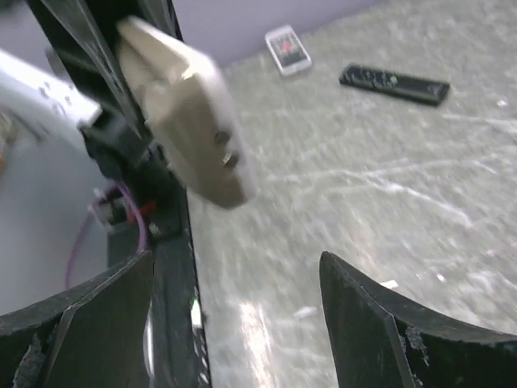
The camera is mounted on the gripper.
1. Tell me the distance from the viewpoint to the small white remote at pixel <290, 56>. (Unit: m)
0.612
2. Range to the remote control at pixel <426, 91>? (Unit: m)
0.479
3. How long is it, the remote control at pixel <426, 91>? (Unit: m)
0.154
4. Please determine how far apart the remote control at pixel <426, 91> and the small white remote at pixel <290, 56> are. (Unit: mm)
238
